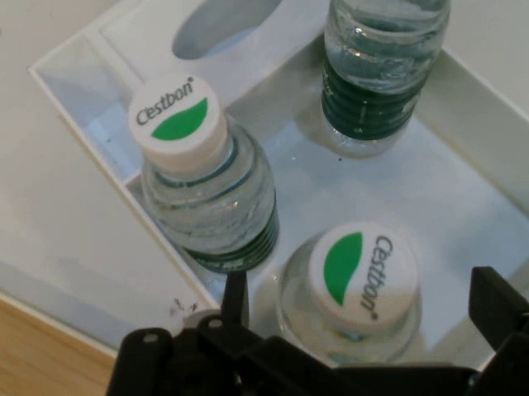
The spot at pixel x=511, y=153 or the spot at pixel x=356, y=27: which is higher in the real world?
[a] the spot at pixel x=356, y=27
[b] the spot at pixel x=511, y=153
[a] the spot at pixel x=356, y=27
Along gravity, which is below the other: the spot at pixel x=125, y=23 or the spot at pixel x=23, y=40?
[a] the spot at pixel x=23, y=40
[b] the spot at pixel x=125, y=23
[a] the spot at pixel x=23, y=40
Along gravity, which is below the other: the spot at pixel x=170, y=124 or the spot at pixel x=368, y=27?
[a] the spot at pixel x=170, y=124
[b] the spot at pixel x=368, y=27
[b] the spot at pixel x=368, y=27
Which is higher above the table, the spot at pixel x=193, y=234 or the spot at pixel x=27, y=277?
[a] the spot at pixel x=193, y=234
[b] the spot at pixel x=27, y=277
[a] the spot at pixel x=193, y=234
